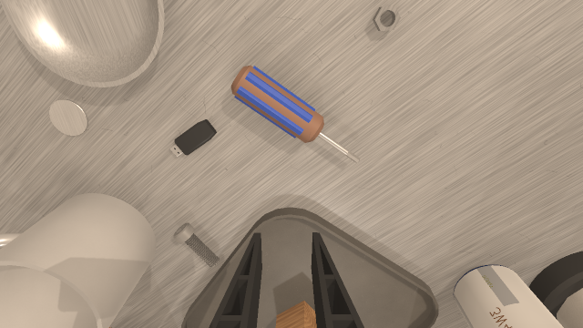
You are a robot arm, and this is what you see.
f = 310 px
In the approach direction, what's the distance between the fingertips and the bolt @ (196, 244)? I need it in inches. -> 3.8 inches
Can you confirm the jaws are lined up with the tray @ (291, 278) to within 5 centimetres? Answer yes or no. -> no
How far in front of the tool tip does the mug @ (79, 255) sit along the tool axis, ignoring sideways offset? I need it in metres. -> 0.049 metres
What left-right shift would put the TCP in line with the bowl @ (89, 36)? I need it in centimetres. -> left: 12.0 centimetres
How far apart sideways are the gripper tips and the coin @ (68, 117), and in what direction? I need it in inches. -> left: 5.9 inches
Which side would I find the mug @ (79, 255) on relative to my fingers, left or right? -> left
